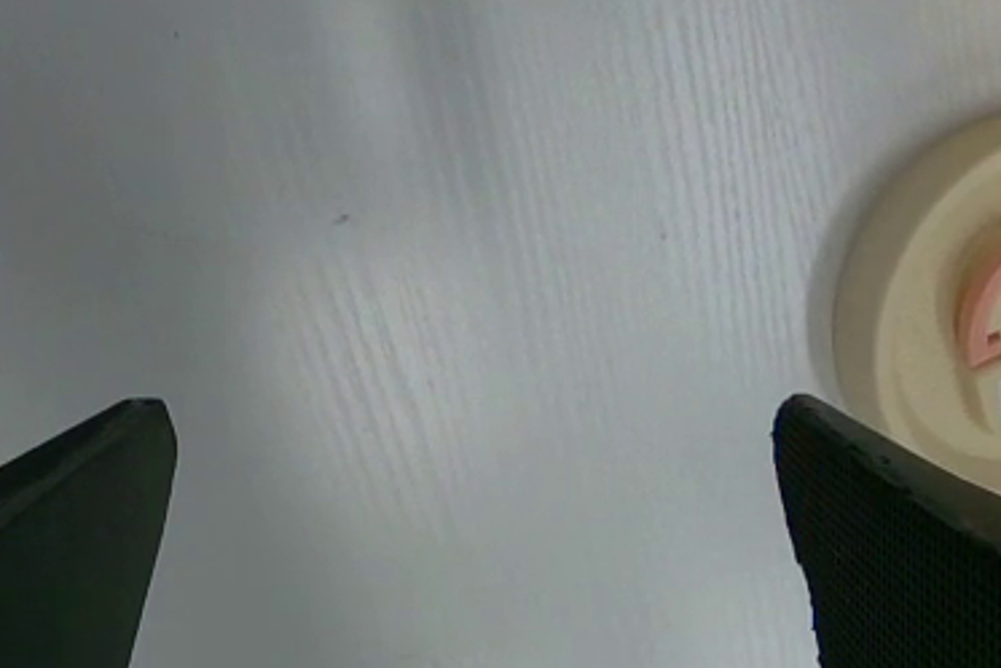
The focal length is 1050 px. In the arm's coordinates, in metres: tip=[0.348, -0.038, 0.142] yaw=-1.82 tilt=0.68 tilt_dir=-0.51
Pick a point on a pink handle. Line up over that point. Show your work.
Pink handle: pixel (983, 347)
Going straight down, the gripper lands at: (372, 260)
Offset right in the picture ≈ 0.170 m
Offset up in the picture ≈ -0.030 m
Picture right, in the arm's axes = (cos(yaw), sin(yaw)) = (cos(-1.82), sin(-1.82)) = (-0.247, -0.969)
Picture up, in the arm's axes = (-sin(yaw), cos(yaw)) = (0.969, -0.247)
Move = offset right · picture right + offset up · picture up = 0.170 · (-0.247, -0.969) + (-0.030) · (0.969, -0.247) = (-0.071, -0.157) m
Target = tip + move = (0.348, -0.038) + (-0.071, -0.157) = (0.277, -0.195) m
Distance to move = √((-0.071)² + (-0.157)²) = 0.172 m
Lined up before moving (within 0.02 m)? 0.172 ≥ 0.02, so no
